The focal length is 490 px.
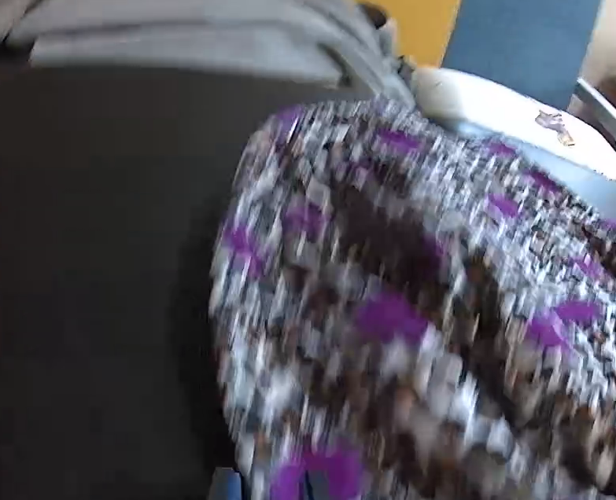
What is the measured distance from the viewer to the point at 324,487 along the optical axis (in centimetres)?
10.2

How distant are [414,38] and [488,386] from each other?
87.8 cm

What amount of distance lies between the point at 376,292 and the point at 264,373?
59 mm

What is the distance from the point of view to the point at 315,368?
0.17 metres

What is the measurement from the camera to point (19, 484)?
12.8cm

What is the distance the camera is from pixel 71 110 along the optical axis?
30.0 centimetres

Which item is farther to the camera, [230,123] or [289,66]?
[289,66]

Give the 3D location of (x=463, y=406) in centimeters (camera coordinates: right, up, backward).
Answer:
(5.5, -5.2, -15.5)

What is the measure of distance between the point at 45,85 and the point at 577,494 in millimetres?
410

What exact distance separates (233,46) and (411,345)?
1.734ft

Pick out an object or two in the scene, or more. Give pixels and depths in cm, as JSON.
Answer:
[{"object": "leopard-and-purple garment", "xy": [499, 354], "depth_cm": 16.7}, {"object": "dark tabletop", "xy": [4, 276], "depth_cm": 18.8}]

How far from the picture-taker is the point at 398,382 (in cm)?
16.2

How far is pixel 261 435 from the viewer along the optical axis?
0.486 ft

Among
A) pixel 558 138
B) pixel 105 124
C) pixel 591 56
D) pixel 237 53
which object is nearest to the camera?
pixel 105 124

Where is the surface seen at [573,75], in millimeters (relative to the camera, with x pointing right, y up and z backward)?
(622, 443, -971)

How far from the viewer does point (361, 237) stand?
223 mm

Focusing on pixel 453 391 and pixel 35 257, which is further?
pixel 35 257

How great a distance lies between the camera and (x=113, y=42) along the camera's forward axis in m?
0.54
